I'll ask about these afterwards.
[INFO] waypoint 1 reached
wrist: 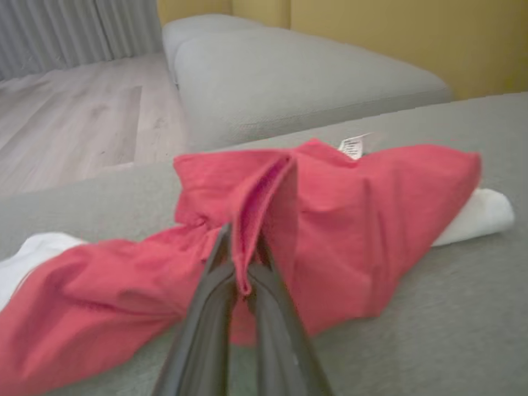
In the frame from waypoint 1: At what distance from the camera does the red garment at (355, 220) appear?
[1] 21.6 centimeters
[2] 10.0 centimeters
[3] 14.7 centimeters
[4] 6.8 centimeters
[3] 14.7 centimeters
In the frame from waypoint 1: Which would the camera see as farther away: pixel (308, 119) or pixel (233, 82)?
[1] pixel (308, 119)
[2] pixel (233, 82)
[2] pixel (233, 82)
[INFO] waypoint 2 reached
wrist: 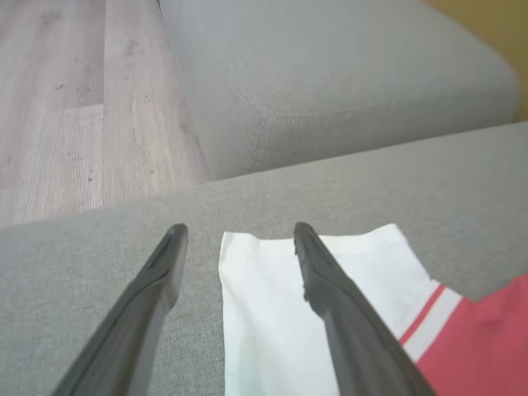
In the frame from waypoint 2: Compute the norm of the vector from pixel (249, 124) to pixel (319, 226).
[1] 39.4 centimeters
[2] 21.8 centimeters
[2] 21.8 centimeters
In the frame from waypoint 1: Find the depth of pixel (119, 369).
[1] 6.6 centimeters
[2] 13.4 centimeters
[2] 13.4 centimeters
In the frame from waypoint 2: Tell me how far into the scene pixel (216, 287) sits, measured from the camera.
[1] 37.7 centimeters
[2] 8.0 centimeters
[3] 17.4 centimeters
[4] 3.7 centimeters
[3] 17.4 centimeters
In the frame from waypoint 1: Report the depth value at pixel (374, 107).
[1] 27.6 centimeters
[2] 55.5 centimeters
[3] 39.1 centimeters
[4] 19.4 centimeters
[2] 55.5 centimeters
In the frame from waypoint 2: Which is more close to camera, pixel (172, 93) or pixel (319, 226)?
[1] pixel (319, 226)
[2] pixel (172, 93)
[1] pixel (319, 226)
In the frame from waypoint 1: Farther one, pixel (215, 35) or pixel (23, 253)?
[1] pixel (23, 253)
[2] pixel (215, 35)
[2] pixel (215, 35)
